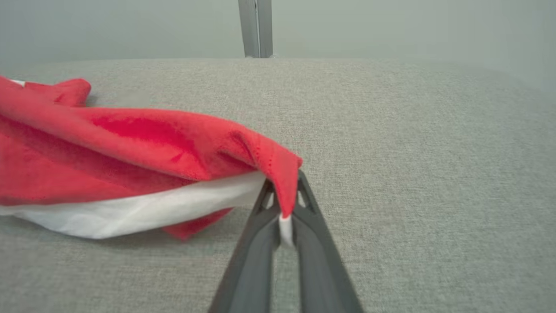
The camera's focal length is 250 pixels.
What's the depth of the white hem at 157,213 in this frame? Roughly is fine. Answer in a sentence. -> Seen from the camera, the white hem at 157,213 lies at a depth of 5 in.
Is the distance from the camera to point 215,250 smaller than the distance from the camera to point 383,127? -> Yes
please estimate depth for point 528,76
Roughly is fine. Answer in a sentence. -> Point 528,76 is at a depth of 25 in.
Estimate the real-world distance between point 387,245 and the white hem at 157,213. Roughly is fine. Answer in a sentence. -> The 3D distance between point 387,245 and the white hem at 157,213 comes to 5 in.
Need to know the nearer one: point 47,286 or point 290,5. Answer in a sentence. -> Comparing point 47,286 with point 290,5, the nearer to the camera is point 47,286.
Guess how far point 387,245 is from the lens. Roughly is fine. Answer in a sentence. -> Point 387,245 lies at roughly 6 in from the camera.
